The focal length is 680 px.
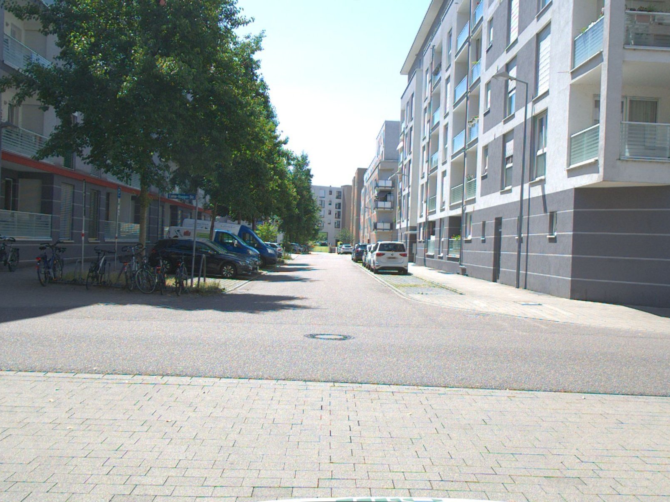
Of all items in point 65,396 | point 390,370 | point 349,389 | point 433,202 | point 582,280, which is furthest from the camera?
point 433,202

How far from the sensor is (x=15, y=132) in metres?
24.1

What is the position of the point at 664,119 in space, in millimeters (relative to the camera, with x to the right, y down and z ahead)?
(10036, -3824, 20310)

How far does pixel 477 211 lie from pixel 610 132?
1480 cm

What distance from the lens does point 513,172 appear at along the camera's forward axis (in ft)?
85.9

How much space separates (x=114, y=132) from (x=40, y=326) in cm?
1079

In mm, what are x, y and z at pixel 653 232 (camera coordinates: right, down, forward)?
(8590, -477, 18011)

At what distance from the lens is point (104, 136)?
19736 mm

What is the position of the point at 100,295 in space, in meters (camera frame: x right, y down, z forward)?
(-5.80, 1.06, 16.89)

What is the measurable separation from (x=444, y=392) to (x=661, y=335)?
7720mm

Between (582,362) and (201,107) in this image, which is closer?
(582,362)

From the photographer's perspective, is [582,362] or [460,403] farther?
[582,362]

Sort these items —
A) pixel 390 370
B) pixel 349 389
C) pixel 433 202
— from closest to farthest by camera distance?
pixel 349 389
pixel 390 370
pixel 433 202

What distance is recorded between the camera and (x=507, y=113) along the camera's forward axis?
1099 inches

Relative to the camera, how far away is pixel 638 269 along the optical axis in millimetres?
18288

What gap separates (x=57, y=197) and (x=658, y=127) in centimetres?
2239

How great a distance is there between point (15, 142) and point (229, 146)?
8538mm

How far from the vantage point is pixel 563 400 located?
22.3ft

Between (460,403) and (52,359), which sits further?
(52,359)

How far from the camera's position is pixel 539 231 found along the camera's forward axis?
2269 cm

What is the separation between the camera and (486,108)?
104 ft

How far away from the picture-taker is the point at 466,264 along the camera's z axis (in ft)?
113

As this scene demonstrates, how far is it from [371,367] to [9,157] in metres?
19.5
